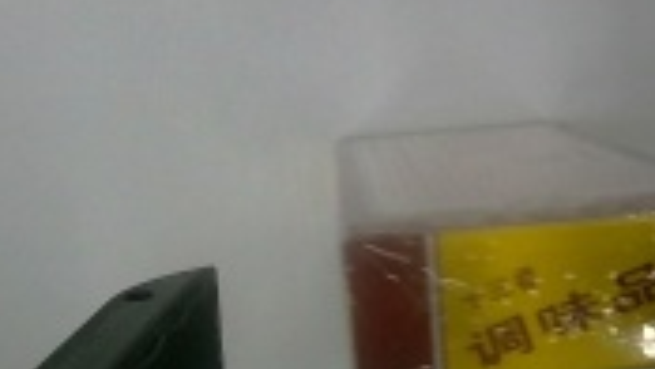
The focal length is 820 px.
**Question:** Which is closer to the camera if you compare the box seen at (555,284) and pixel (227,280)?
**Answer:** The box seen at (555,284) is the nearer one.

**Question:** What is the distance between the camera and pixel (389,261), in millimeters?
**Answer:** Maybe 105mm.

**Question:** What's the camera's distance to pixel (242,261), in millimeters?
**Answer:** It's roughly 228mm from the lens.

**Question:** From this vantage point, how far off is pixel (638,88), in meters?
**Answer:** It's 0.219m away.

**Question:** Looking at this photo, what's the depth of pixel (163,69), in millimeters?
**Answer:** Depth: 222mm.

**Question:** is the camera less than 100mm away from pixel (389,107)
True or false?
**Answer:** False

